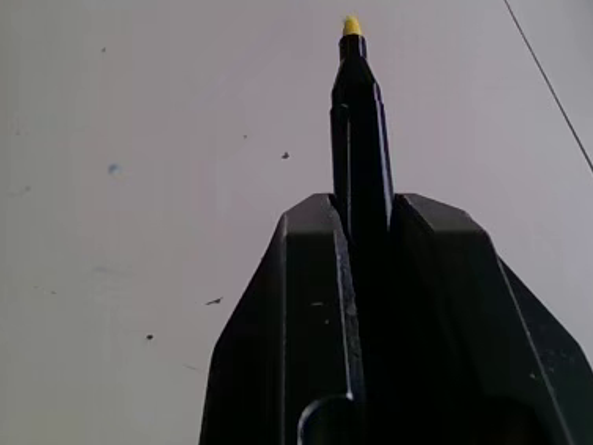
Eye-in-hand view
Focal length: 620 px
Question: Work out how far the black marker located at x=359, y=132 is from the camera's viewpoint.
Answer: Close to 9.9 cm.

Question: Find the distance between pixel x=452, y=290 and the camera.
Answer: I'd say 6.8 cm.

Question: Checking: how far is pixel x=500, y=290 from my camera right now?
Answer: The camera is 6.7 cm from pixel x=500, y=290.

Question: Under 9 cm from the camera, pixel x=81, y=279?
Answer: No.

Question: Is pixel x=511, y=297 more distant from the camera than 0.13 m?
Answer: No.

